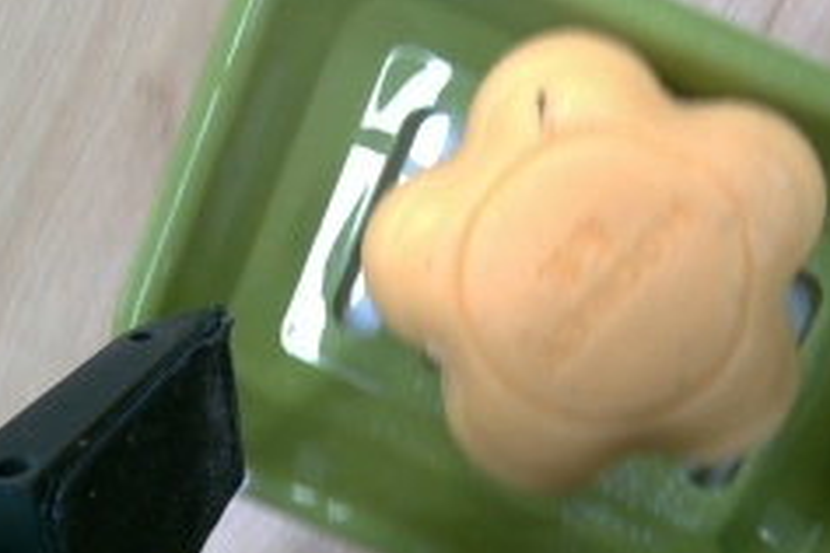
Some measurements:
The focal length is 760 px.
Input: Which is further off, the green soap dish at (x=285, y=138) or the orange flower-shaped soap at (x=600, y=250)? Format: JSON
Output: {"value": "green soap dish"}
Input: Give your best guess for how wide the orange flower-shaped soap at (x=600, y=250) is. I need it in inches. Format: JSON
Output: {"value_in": 2.3}
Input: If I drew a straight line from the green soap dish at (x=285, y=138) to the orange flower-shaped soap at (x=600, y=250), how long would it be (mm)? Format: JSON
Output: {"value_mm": 57}
